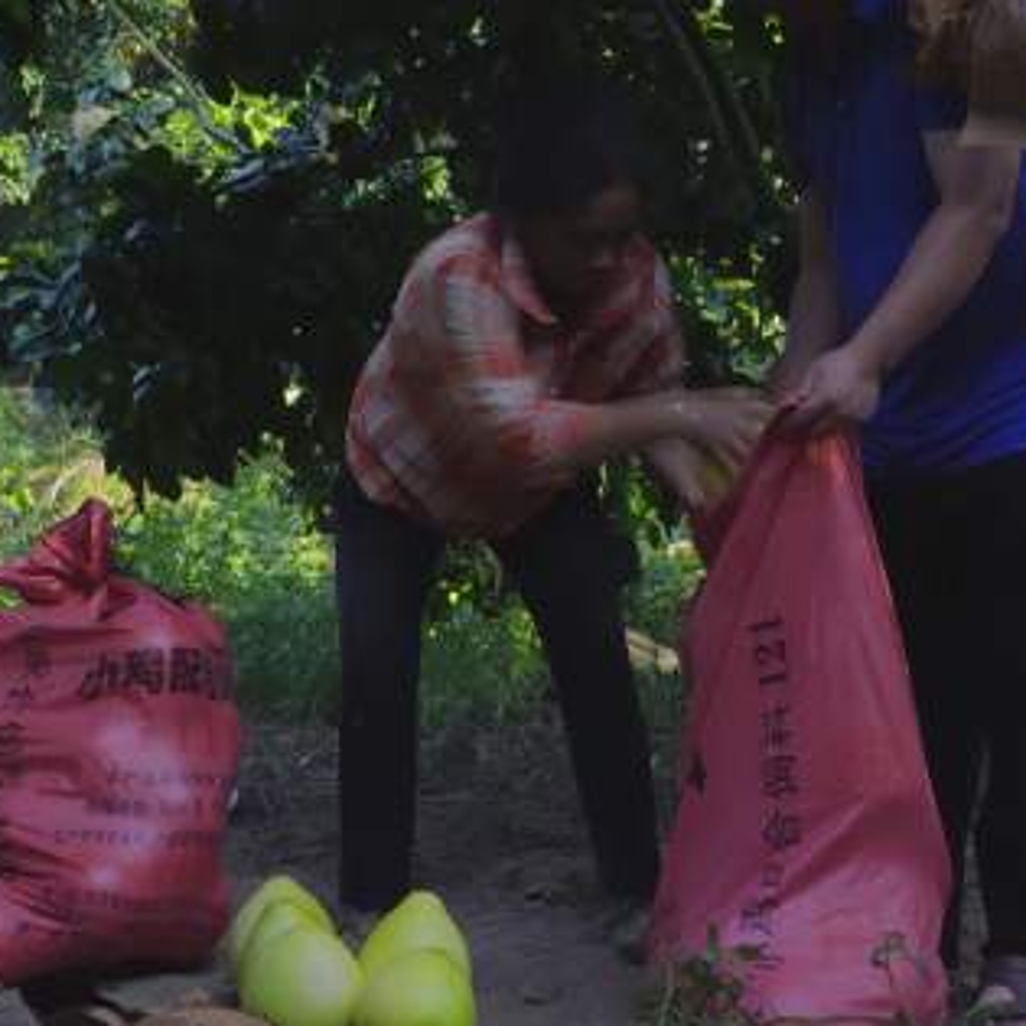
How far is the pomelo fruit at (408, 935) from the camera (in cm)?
345.7
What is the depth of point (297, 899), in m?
3.650
